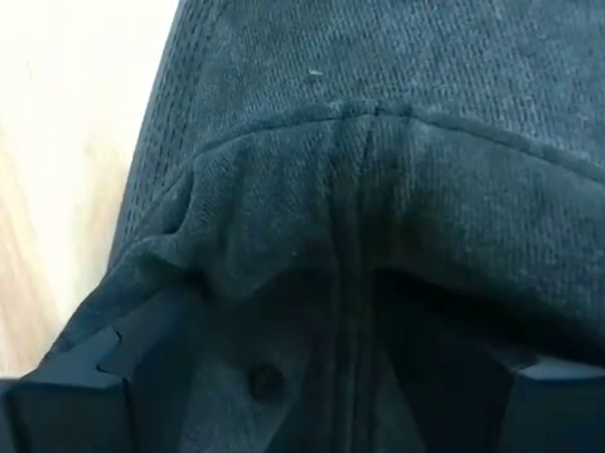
<question>What's the depth to pixel 517,88?</question>
<answer>Estimated at 3.0 inches.</answer>
<question>depth of pixel 411,252</question>
<answer>I'd say 3.1 inches.</answer>
<question>What distance is pixel 298,330 from the camera at?</question>
<answer>I'd estimate 3.9 inches.</answer>
